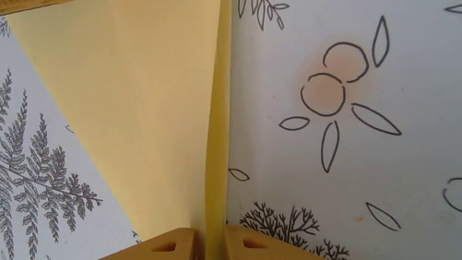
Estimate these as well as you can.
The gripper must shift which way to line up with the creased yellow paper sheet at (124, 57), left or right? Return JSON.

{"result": "left"}

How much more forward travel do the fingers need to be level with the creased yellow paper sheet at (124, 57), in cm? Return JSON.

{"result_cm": 3.2}

